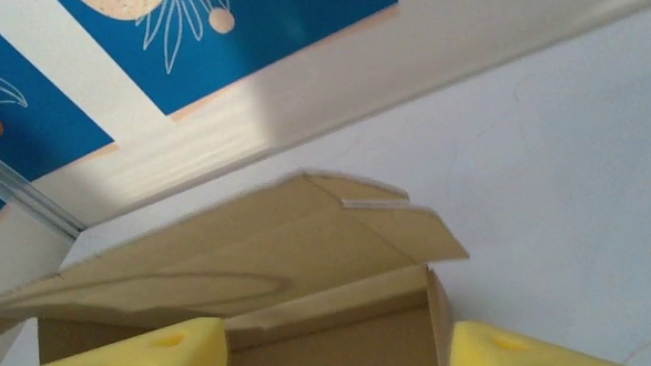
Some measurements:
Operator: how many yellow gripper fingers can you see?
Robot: there are two yellow gripper fingers in view.
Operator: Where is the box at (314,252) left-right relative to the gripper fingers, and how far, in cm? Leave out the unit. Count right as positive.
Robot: -1.5
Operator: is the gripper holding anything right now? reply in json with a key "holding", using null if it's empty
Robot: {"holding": null}
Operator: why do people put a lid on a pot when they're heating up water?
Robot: the lid keeps heat and steam in, so the water boils sooner.
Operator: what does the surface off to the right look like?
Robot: it's a smooth, pale whitish surface with a few faint marbled lines.
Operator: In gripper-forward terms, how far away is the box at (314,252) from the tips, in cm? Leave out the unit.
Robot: 16.7
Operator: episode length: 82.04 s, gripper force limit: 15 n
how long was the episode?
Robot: the episode was 82.04 s long.
